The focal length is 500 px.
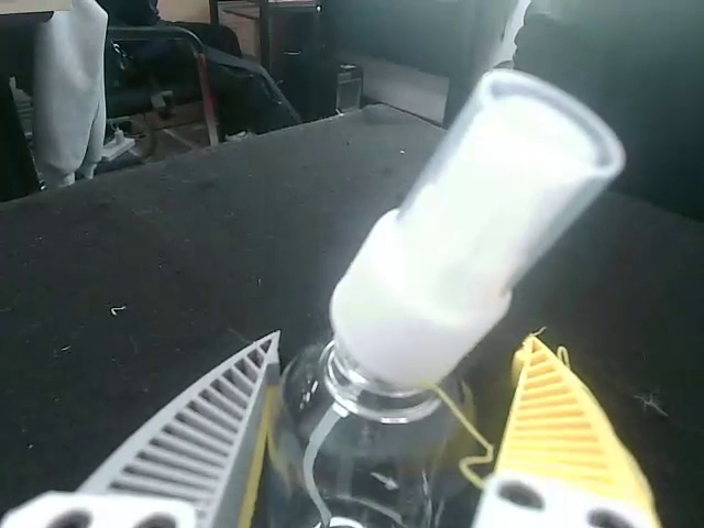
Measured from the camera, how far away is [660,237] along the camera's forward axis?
1.028ft

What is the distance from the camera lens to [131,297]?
0.244 meters

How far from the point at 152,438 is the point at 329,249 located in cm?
20.4

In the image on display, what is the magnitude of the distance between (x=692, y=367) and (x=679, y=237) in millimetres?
121

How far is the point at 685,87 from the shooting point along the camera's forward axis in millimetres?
432

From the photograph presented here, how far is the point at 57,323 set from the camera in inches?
8.96

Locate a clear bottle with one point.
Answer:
(363, 463)

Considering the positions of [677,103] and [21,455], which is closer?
[21,455]

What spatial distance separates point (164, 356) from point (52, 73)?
890 mm

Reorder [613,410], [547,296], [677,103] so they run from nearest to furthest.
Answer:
[613,410]
[547,296]
[677,103]

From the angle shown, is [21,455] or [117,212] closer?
[21,455]

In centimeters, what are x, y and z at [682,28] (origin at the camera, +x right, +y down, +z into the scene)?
(28.8, -19.2, 41.6)

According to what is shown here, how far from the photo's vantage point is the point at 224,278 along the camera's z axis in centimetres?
26.0

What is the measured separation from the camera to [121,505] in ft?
0.236

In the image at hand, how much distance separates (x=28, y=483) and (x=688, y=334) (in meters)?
0.287

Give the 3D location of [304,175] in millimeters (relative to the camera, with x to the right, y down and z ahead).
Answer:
(-25, -59, 363)

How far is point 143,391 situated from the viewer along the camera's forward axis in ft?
0.657

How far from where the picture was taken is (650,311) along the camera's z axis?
25.5cm
